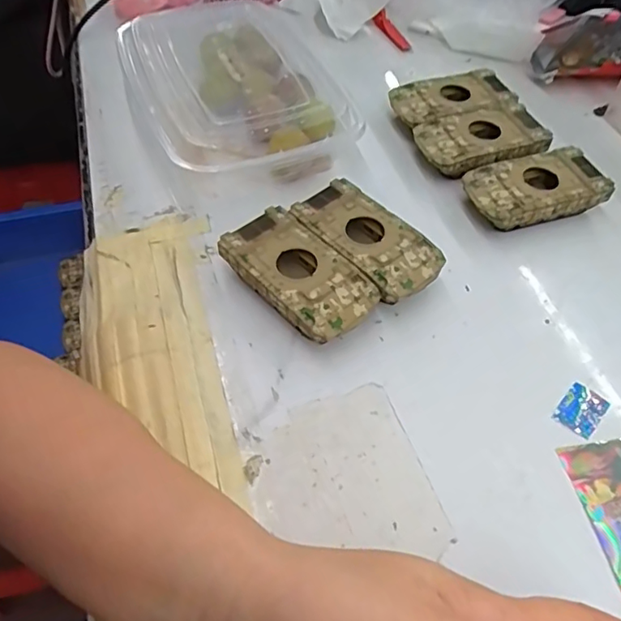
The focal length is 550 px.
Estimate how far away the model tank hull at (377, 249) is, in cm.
35.2
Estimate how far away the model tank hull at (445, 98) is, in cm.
44.9
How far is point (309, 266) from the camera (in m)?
0.32
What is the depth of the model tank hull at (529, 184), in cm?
38.9
